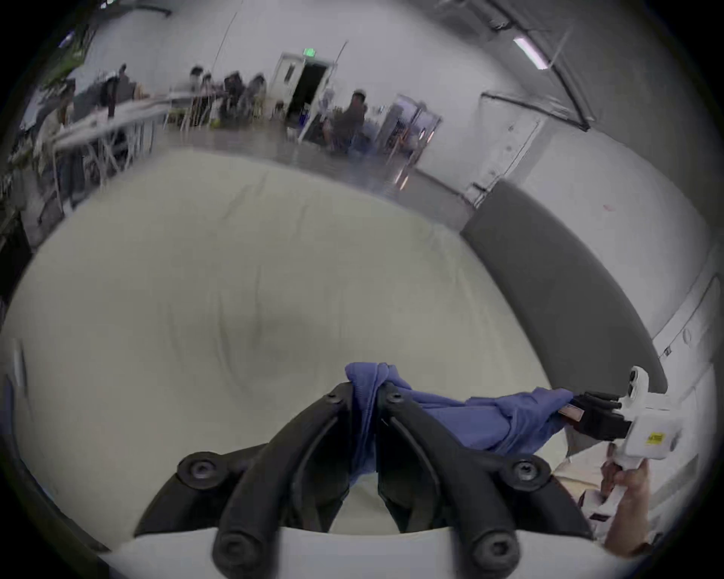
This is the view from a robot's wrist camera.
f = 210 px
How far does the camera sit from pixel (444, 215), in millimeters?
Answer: 3818 millimeters.
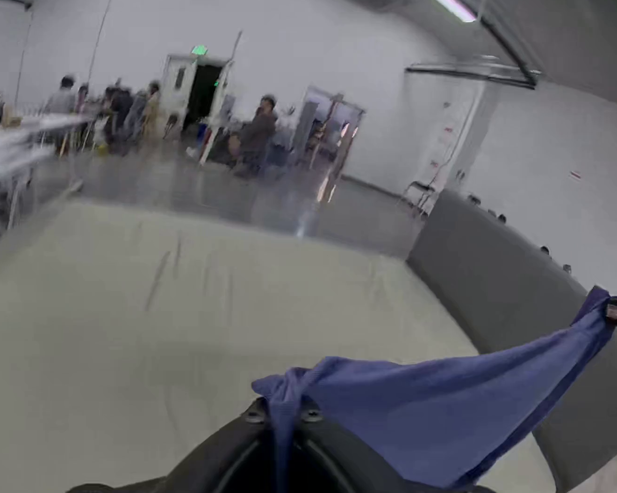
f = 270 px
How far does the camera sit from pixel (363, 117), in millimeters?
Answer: 6684 millimeters.
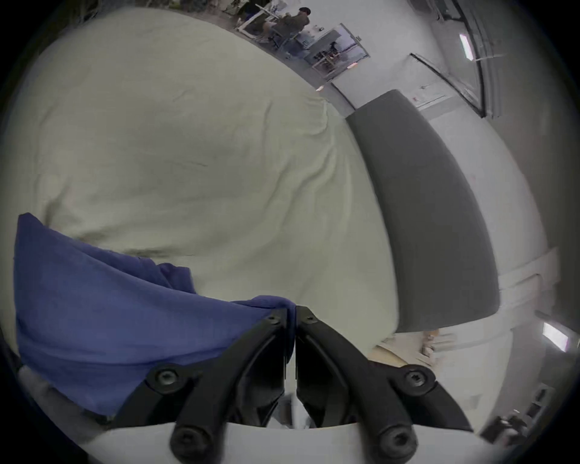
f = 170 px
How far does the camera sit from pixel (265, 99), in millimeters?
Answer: 435 millimeters.
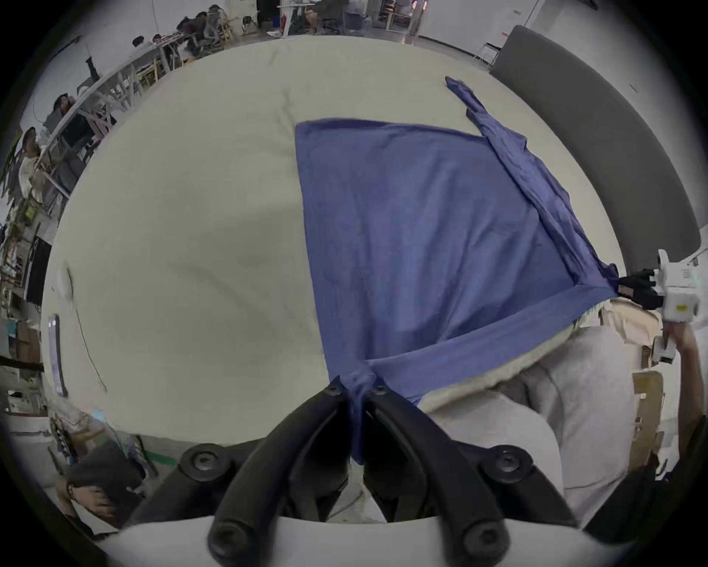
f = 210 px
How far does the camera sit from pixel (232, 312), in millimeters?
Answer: 182 millimeters.
